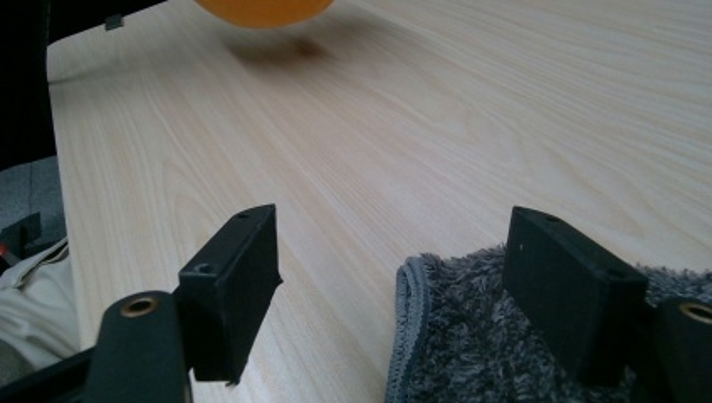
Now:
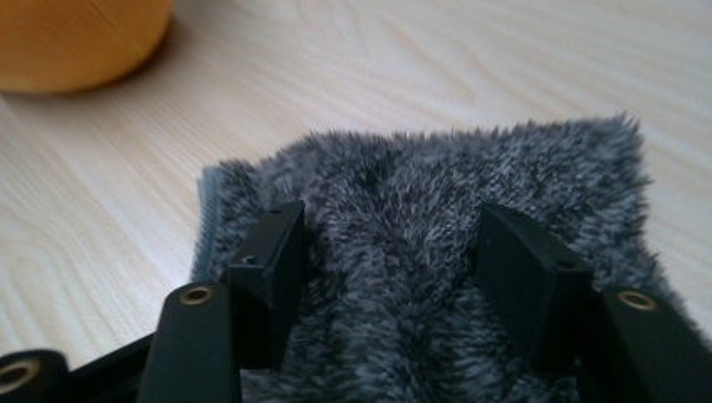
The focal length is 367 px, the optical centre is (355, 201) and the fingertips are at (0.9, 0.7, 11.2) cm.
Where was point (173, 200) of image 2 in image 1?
[354, 262]
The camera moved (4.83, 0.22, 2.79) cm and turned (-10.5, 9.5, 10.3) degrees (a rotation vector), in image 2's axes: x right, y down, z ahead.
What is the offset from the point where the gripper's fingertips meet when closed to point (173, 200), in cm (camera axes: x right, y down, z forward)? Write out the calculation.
In image 1: (354, 262)
Lens distortion: small
With the camera's turn undone = (354, 262) rotated by (10.5, -9.5, -10.3) degrees = (298, 199)
Shift in x = 298 - 173 = 125 px
Pixels from centre = 298 - 355 = -57 px
Depth = (focal length × move right - pixels from centre × move ahead) / shift = (367 × 4.83 - (-57) × 2.79) / 125 = (1772.61 - (-159.03)) / 125 = 1931.64 / 125 = 15.5 cm
Right of the camera = (x - centre x) × depth / focal length = (173 - 355) × 15.5 / 367 = -7.7 cm
Down from the camera = (y - centre y) × depth / focal length = (200 - 201) × 15.5 / 367 = 0.0 cm
Offset = (right, down, depth) - fingertips = (-7.7, 0.0, 15.5) - (0.9, 0.7, 11.2) = (-8.6, -0.7, 4.3) cm
Between the fingers? no
